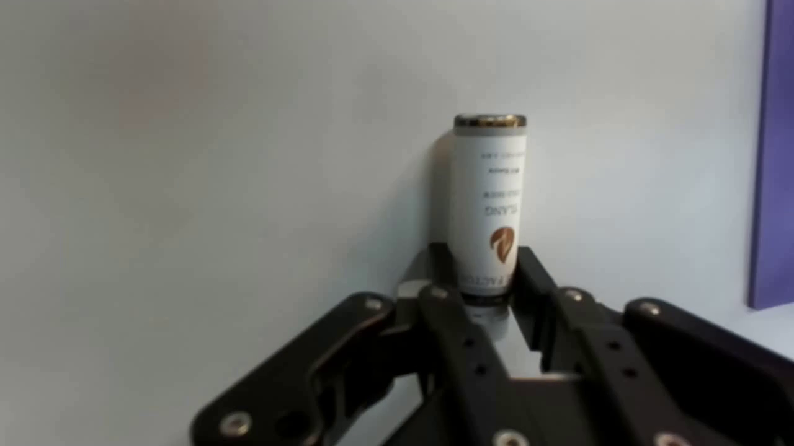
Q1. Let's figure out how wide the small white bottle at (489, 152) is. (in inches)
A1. Best guess: 0.9 in.

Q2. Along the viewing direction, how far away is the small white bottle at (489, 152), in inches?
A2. Looks like 5.5 in.

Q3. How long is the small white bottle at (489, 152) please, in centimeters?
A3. Approximately 5.9 cm.

